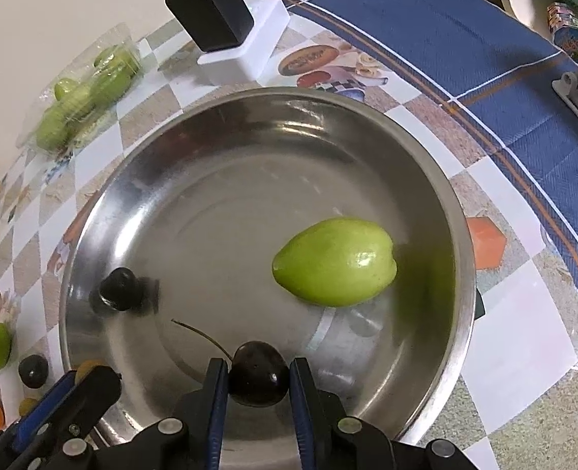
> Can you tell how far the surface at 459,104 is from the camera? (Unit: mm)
It's 173 millimeters away.
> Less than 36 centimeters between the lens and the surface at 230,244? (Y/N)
Y
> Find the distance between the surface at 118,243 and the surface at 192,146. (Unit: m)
I'd say 0.084 meters.
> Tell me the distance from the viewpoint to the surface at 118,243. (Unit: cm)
That's 19.3 centimeters.
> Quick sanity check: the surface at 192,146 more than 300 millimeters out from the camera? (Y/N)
N
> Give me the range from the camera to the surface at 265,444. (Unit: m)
About 0.126 meters.
